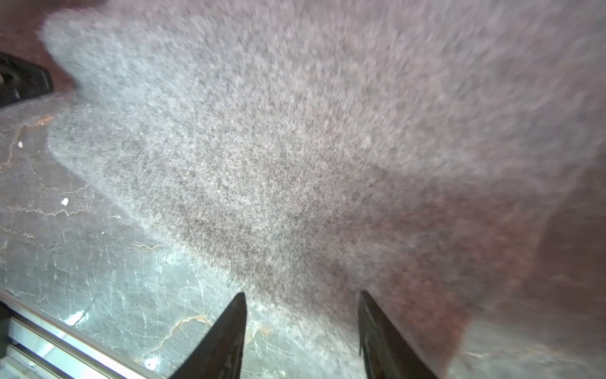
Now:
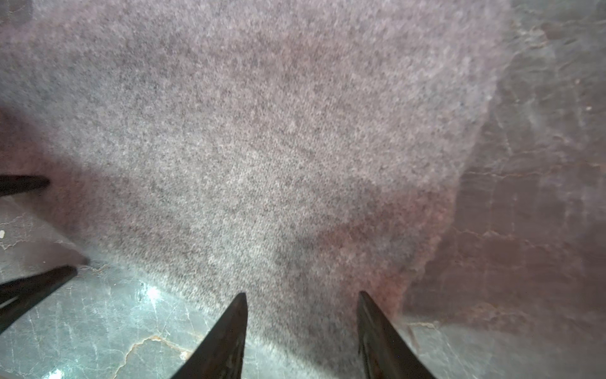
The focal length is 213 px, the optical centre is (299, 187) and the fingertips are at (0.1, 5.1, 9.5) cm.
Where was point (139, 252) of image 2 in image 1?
[205, 246]
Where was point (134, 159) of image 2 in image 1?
[202, 153]
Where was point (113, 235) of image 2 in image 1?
[180, 226]
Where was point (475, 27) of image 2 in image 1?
[595, 59]
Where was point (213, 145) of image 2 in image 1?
[281, 150]
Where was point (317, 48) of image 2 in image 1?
[405, 63]
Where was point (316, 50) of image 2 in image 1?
[404, 65]
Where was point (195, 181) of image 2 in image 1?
[260, 184]
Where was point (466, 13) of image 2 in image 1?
[587, 43]
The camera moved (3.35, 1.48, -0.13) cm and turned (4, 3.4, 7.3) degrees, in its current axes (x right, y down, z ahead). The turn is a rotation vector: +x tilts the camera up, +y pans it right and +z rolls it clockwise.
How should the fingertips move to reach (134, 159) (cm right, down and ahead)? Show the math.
Match in image 1: (202, 153)
Lens distortion: small
Without the rotation = (202, 153) rotated by (-4, -3.4, -7.3) degrees = (184, 181)
Shift in x = 184 - 134 = 50 px
Pixels from centre = 184 - 299 = -115 px
Depth = (focal length × move right - pixels from centre × move ahead) / shift = (213 × 3.35 - (-115) × (-0.13)) / 50 = (713.55 - 14.95) / 50 = 698.6 / 50 = 14.0 cm
Right of the camera = (x - centre x) × depth / focal length = (134 - 299) × 14.0 / 213 = -10.8 cm
Down from the camera = (y - centre y) × depth / focal length = (159 - 187) × 14.0 / 213 = -1.8 cm
From the fingertips = (right, down, depth) - fingertips = (-10.8, -1.8, 14.0) - (0.1, 5.1, 9.5) = (-10.9, -6.9, 4.5) cm
If I closed now, would that point be between the fingertips? no
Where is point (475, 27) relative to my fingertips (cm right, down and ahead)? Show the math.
Match in image 1: (595, 59)
Lens distortion: small
Without the rotation = (595, 59) rotated by (-4, -3.4, -7.3) degrees = (535, 55)
Shift in x = 535 - 475 = 60 px
Pixels from centre = 535 - 299 = 236 px
Depth = (focal length × move right - pixels from centre × move ahead) / shift = (213 × 3.35 - 236 × (-0.13)) / 60 = (713.55 - (-30.68)) / 60 = 744.23 / 60 = 12.4 cm
Right of the camera ≈ 10.3 cm
Down from the camera ≈ -8.7 cm
From the fingertips = (right, down, depth) - fingertips = (10.3, -8.7, 12.4) - (0.1, 5.1, 9.5) = (10.2, -13.8, 2.9) cm
If I closed now, would that point be between the fingertips? no
